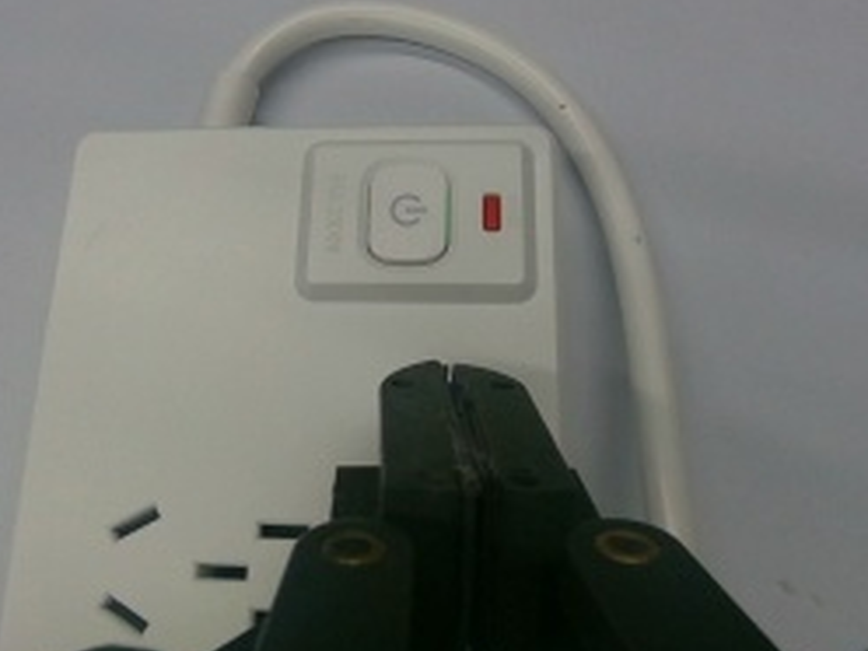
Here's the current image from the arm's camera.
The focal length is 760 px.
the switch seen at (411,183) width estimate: 0.013 m
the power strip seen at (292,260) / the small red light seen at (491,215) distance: 0.034 m
